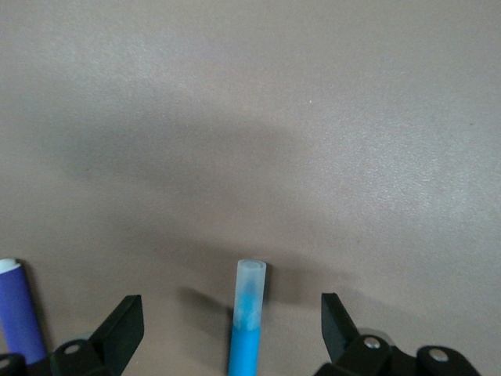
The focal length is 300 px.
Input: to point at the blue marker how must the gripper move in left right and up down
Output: Right by 9 mm; down by 18 mm
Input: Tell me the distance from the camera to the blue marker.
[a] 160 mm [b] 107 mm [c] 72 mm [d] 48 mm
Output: [a] 160 mm
